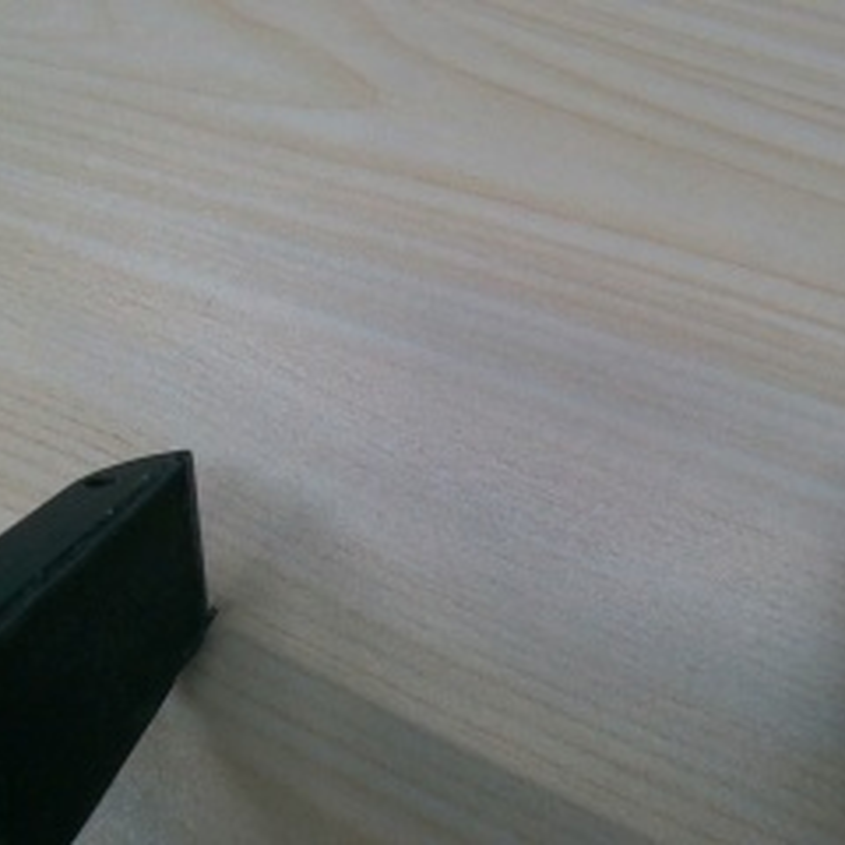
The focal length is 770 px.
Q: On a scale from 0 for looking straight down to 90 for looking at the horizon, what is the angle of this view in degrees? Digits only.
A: 26
